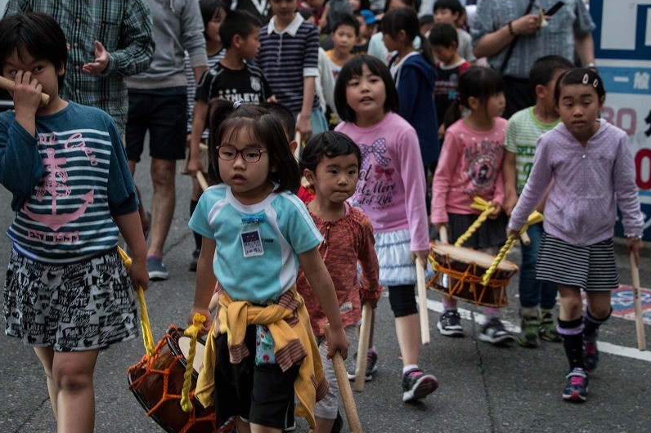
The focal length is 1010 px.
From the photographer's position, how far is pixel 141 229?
3.56 m

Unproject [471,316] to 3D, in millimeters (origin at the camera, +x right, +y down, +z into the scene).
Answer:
(870, 598, 6070)

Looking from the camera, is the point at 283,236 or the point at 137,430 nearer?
the point at 283,236

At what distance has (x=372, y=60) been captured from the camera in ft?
14.9

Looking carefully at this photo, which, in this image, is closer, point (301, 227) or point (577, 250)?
point (301, 227)

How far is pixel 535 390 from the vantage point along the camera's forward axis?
189 inches

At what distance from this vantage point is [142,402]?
136 inches

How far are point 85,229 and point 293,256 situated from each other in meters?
0.71

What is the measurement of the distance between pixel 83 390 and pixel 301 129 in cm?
365

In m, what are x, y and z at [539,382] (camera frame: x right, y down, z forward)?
(1.03, 0.80, 4.91)

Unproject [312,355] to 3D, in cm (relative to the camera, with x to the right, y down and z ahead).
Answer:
(-4, 46, 333)

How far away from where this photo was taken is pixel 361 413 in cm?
444

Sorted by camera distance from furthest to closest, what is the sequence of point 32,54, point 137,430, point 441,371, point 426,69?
1. point 426,69
2. point 441,371
3. point 137,430
4. point 32,54

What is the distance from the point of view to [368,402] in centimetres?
458

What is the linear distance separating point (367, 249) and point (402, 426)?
2.82 ft

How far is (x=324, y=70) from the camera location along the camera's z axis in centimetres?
768

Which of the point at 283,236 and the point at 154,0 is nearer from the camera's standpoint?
the point at 283,236

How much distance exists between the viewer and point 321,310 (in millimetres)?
3851

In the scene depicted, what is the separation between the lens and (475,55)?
22.3 ft

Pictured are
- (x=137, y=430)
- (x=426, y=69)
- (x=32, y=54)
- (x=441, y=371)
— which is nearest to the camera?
(x=32, y=54)

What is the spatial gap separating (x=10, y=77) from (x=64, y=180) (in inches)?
14.9

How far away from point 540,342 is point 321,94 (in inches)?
107

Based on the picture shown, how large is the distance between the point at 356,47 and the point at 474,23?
355cm
